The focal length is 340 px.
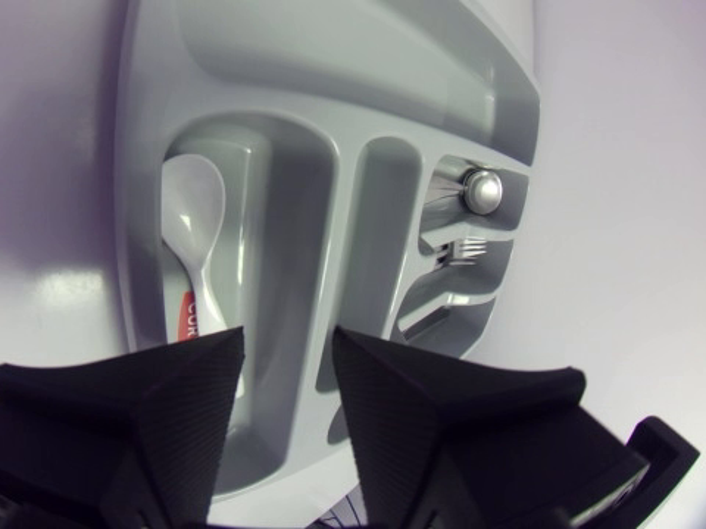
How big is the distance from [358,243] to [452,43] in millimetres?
156

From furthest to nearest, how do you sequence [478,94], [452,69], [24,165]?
[478,94] > [452,69] > [24,165]

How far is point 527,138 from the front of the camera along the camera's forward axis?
29.4 cm

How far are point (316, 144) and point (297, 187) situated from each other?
0.066 ft

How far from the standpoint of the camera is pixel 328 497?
1.376 ft

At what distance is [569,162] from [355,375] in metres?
0.571

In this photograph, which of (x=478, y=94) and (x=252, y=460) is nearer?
(x=252, y=460)

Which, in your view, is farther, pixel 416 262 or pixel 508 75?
pixel 508 75

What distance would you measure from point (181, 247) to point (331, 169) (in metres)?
0.061

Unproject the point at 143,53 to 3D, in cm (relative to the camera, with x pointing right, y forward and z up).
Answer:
(-4.7, 5.5, 5.0)

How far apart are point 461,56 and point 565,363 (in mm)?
589

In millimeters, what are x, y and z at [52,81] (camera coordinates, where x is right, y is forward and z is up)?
(-86, 57, 55)

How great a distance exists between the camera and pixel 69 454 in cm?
3.4

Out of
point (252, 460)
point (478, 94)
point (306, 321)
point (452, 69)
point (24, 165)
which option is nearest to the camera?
point (24, 165)

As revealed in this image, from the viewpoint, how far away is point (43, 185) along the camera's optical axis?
0.068 m

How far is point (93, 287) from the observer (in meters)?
0.093

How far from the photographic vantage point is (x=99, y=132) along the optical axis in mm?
77

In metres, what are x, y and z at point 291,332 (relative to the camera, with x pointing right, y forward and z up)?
(-0.025, 0.139, -0.029)

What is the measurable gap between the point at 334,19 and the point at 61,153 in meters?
0.130

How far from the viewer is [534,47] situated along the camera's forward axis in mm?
436

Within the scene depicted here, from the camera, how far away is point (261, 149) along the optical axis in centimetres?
11.6

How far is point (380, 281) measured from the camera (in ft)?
0.549

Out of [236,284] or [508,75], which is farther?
[508,75]
